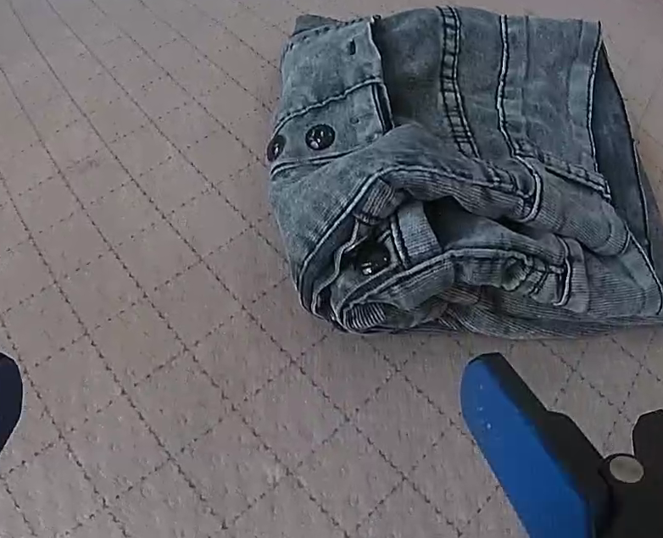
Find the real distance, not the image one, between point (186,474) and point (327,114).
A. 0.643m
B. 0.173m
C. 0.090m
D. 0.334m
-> B
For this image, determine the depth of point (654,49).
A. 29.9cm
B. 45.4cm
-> B
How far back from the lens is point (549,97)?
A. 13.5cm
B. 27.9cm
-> B
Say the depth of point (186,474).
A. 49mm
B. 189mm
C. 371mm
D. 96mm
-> B
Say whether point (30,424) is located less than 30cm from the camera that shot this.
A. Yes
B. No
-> A
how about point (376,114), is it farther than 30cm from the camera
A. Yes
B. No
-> B
